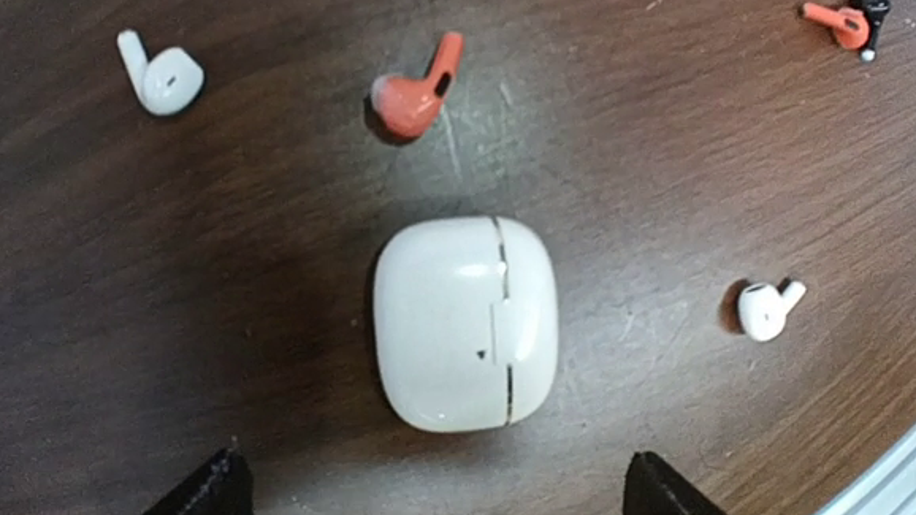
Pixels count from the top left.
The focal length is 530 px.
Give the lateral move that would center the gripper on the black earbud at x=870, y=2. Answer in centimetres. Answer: right 17.8
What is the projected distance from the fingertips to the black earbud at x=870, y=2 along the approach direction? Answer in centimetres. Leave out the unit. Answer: 11.7
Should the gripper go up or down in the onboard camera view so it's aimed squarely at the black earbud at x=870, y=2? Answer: up
